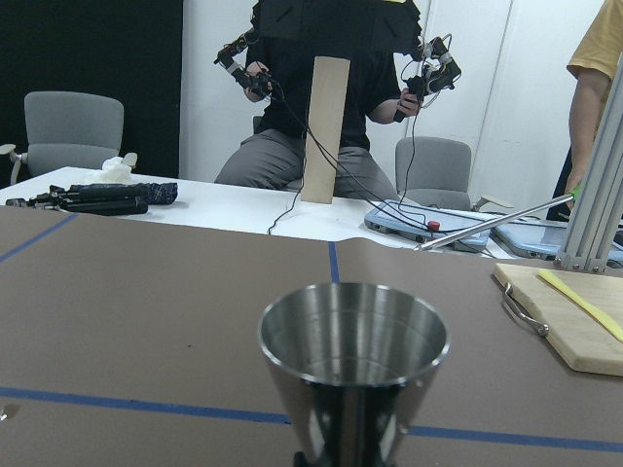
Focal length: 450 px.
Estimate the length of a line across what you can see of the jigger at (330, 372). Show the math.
True span ≈ 6.7 cm
Edges: (271, 372), (436, 372)
Span in pixels = 436 - 271 = 165 px
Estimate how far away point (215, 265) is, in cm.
59.1
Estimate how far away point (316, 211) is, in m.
1.235
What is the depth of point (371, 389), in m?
0.169
